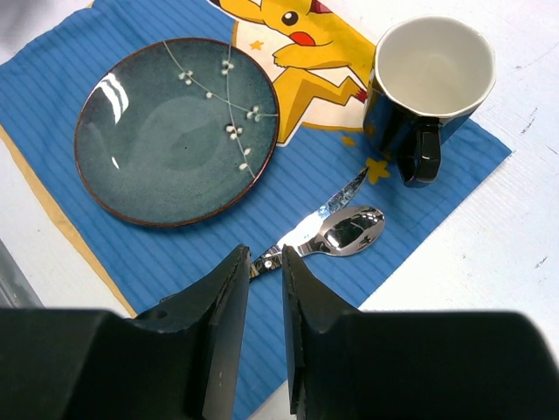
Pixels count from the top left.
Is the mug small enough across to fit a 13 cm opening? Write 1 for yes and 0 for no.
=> 1
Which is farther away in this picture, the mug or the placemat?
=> placemat
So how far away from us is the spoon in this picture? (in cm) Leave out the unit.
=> 30.6
